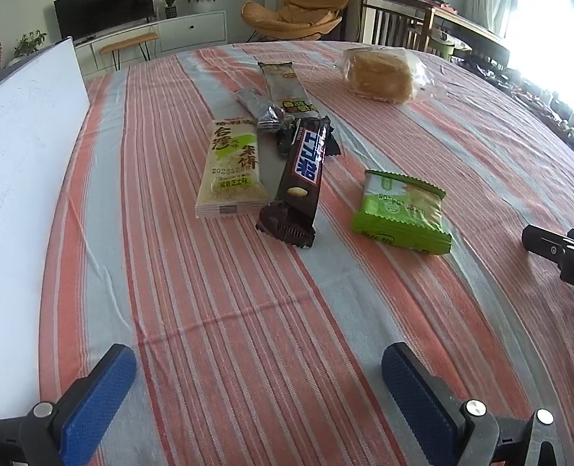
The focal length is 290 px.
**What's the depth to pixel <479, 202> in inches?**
7 inches

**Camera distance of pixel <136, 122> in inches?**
9 inches

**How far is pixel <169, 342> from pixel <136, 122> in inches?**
9 inches

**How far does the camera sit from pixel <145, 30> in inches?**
72 inches

